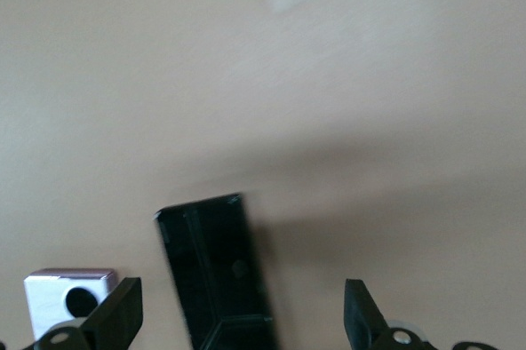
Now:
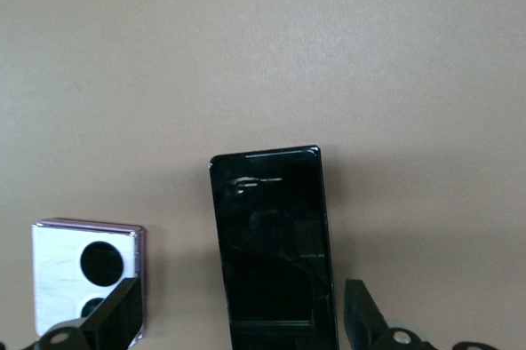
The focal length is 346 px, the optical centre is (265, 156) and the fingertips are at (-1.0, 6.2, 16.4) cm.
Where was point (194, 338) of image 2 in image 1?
out of view
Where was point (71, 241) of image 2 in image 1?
[56, 289]
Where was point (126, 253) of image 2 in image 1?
[100, 294]
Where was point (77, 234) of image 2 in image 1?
[60, 282]
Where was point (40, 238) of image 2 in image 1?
[32, 289]
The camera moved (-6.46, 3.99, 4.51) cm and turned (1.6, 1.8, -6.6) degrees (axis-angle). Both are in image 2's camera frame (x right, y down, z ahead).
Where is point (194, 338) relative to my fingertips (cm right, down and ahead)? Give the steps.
Same point in image 1: out of view, so can't triangulate
Depth by eye ~ 24.7 cm
Right of the camera ~ -5.2 cm
Down from the camera ~ 13.2 cm
From the fingertips = (right, down, depth) - fingertips = (-5.2, 13.2, 24.7) - (-1.0, 6.2, 16.4) = (-4.2, 7.0, 8.3) cm
If I closed now, would that point be between the fingertips? no
